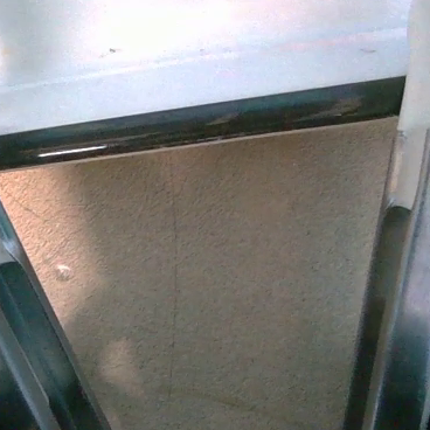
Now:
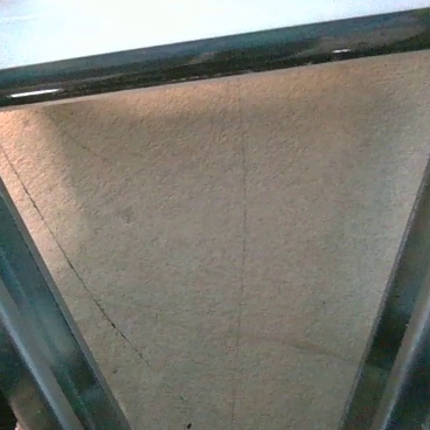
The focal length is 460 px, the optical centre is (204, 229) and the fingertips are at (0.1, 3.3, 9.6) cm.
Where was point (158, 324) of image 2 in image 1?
[95, 378]
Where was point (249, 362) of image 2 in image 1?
[180, 418]
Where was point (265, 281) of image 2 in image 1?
[196, 338]
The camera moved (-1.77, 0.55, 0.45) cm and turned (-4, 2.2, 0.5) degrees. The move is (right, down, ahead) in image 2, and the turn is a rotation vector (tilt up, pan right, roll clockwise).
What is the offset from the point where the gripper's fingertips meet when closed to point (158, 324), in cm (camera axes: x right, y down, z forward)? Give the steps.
In image 1: (95, 378)
Lens distortion: small
Without the rotation = (95, 378) rotated by (4, -2.2, -0.5) degrees = (80, 346)
Disparity in x = 80 - 158 = -78 px
Pixels from centre = 80 - 204 = -124 px
Depth = (focal length * move right - pixels from centre * move ahead) / disparity = (460 * (-1.77) - (-124) * 0.45) / (-78) = (-814.2 - (-55.8)) / (-78) = -758.4 / (-78) = 9.7 cm
Right of the camera = (x - centre x) * depth / focal length = (158 - 204) * 9.7 / 460 = -1.0 cm
Down from the camera = (y - centre y) * depth / focal length = (324 - 229) * 9.7 / 460 = 2.0 cm
From the fingertips = (right, down, depth) - fingertips = (-1.0, 2.0, 9.7) - (0.1, 3.3, 9.6) = (-1.1, -1.3, 0.1) cm
Between the fingers? maybe
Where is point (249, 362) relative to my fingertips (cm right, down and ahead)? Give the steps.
In image 1: (180, 418)
Lens distortion: small
Without the rotation = (180, 418) rotated by (4, -2.2, -0.5) degrees = (165, 382)
Disparity in x = 165 - 249 = -84 px
Pixels from centre = 165 - 204 = -39 px
Depth = (focal length * move right - pixels from centre * move ahead) / disparity = (460 * (-1.77) - (-39) * 0.45) / (-84) = (-814.2 - (-17.55)) / (-84) = -796.65 / (-84) = 9.5 cm
Right of the camera = (x - centre x) * depth / focal length = (249 - 204) * 9.5 / 460 = 0.9 cm
Down from the camera = (y - centre y) * depth / focal length = (362 - 229) * 9.5 / 460 = 2.7 cm
From the fingertips = (right, down, depth) - fingertips = (0.9, 2.7, 9.5) - (0.1, 3.3, 9.6) = (0.8, -0.6, -0.1) cm
Between the fingers? yes
